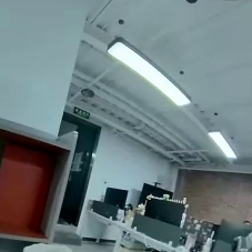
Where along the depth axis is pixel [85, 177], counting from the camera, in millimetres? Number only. 3714
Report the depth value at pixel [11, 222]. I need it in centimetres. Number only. 36.6
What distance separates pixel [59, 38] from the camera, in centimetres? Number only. 70.5
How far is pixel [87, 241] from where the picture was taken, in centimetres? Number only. 333.4
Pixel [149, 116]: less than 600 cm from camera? yes
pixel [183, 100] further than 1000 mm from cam yes
